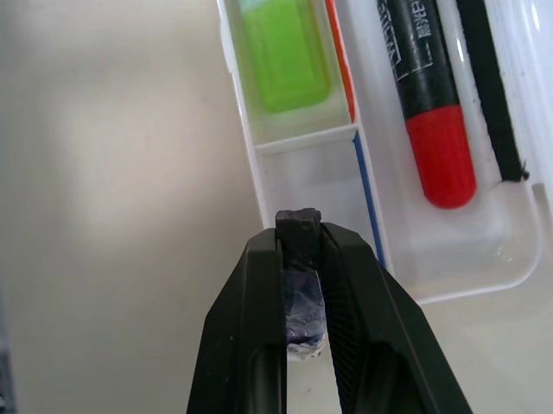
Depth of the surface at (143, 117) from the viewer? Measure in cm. approx. 14.8 cm
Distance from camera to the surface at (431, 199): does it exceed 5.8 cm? yes
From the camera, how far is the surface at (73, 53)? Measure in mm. approx. 150 mm
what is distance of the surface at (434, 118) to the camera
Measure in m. approx. 0.125 m
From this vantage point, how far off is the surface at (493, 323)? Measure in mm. approx. 128 mm
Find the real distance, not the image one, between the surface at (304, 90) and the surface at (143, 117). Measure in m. approx. 0.071 m
